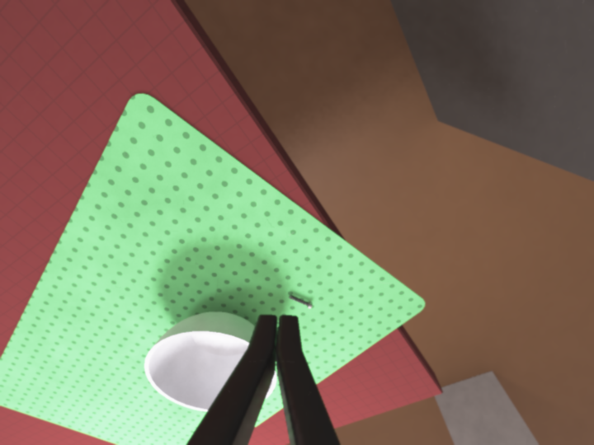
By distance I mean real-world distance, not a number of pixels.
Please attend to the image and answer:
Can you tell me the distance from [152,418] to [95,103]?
387 millimetres

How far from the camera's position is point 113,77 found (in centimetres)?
18.2

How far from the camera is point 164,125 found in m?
0.195

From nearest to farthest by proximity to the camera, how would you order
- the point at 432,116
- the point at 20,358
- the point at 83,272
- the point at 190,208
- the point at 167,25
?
the point at 167,25 → the point at 190,208 → the point at 83,272 → the point at 20,358 → the point at 432,116

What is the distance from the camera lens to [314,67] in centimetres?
90.3

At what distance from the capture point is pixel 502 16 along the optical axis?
0.459 meters

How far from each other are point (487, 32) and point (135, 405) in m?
0.806

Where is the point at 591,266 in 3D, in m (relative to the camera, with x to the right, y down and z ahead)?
(1.323, 0.198, 1.277)

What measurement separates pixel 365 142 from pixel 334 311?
85.1cm

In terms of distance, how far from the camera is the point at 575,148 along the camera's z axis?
0.462m

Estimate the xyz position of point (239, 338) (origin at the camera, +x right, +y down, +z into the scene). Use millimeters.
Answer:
(-46, 93, 228)

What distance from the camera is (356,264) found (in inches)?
9.90

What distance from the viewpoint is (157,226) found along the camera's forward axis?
0.233 meters

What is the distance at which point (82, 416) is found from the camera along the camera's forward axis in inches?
14.62

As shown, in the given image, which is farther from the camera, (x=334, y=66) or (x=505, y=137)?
(x=334, y=66)

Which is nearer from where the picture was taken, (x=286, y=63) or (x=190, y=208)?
(x=190, y=208)

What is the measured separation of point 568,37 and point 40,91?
0.577 metres
